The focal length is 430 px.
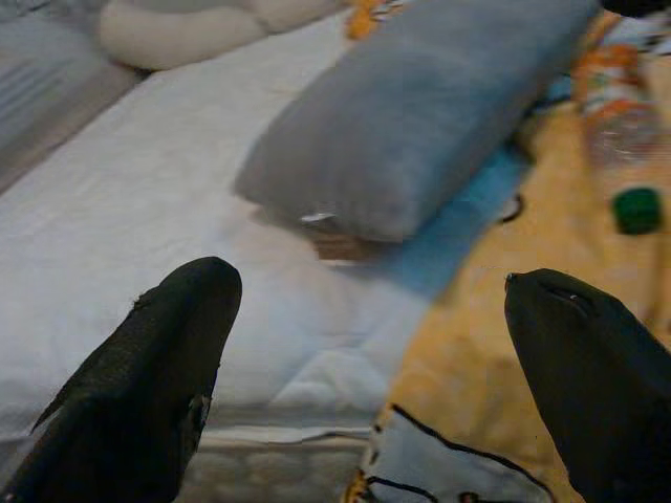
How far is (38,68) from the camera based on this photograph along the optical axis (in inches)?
42.57

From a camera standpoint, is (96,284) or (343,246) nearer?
(343,246)

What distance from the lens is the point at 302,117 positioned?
1.241ft

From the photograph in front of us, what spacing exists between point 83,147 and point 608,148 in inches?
41.52

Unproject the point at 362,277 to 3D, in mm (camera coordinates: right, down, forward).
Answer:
(21, 24, 400)

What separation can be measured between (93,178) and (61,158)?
0.230 metres

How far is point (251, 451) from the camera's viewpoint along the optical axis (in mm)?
433

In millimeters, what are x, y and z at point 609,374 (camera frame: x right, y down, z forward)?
(43, 19, 67)

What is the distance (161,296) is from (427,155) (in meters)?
0.279

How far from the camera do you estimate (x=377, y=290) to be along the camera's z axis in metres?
0.387

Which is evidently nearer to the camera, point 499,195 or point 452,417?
point 452,417

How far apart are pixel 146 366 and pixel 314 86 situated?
378 millimetres

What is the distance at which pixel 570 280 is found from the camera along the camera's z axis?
0.087 metres

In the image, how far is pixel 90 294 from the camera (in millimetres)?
529

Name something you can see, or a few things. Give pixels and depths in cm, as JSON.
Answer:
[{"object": "pillow", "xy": [420, 104], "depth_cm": 34.2}, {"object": "green cap", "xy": [636, 211], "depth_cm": 28.9}]

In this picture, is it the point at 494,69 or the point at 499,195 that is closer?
the point at 494,69

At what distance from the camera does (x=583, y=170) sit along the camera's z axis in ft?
1.168

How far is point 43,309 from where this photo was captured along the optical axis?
1.770 ft
